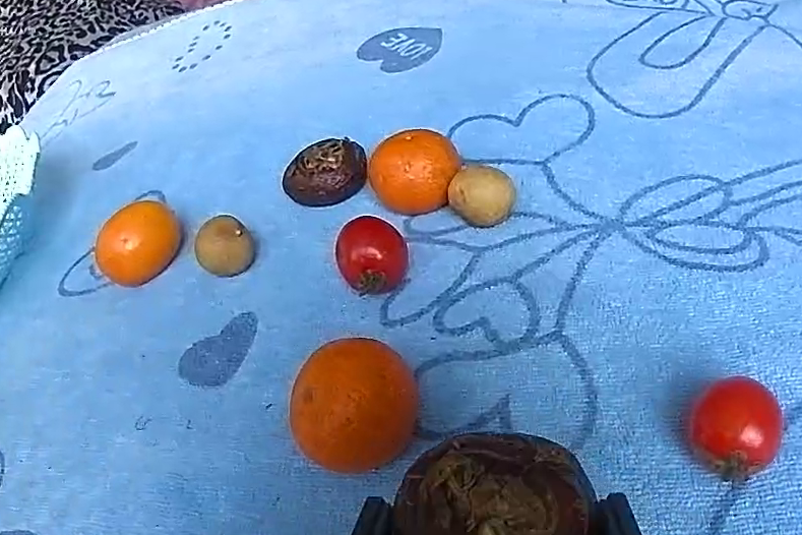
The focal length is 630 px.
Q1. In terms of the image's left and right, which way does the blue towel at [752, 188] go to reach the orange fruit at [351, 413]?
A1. left

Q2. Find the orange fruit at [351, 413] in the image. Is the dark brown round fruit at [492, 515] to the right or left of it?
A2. right

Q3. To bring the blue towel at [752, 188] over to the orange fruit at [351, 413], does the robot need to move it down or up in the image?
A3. down

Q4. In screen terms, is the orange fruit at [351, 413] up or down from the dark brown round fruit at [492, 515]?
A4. up

